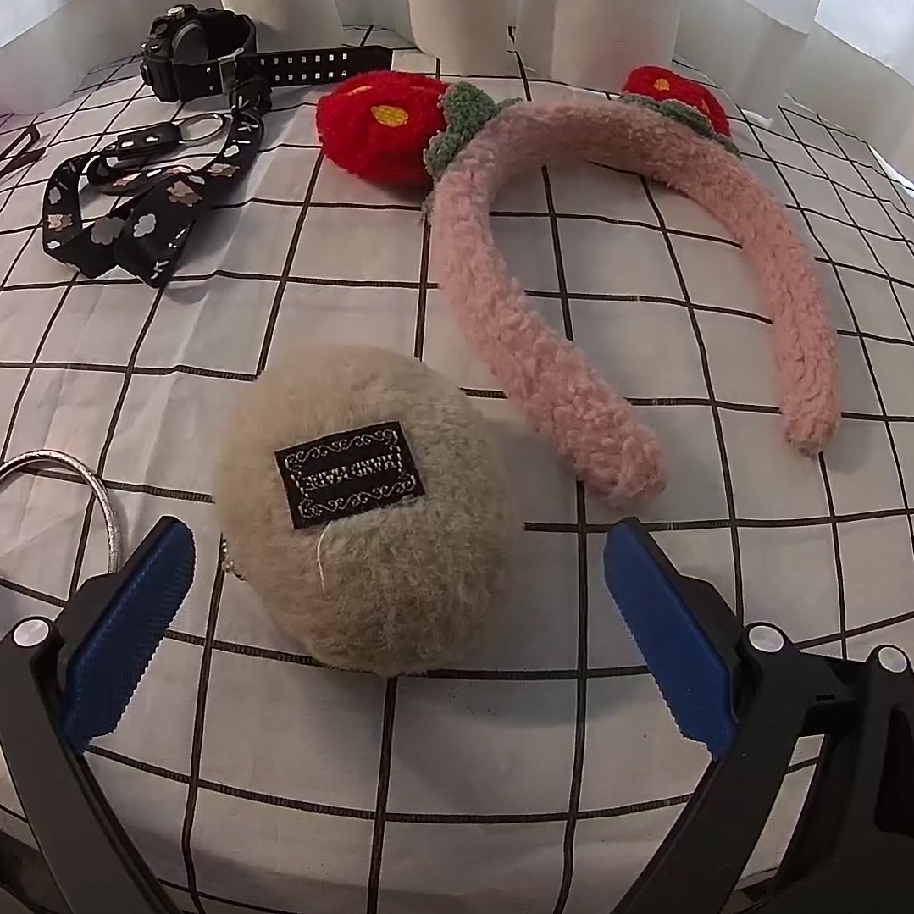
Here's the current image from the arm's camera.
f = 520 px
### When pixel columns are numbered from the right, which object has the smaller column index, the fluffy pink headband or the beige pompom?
the fluffy pink headband

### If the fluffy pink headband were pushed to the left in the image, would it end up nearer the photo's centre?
yes

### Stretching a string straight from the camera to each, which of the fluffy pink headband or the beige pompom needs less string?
the beige pompom

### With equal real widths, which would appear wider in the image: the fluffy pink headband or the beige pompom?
the beige pompom

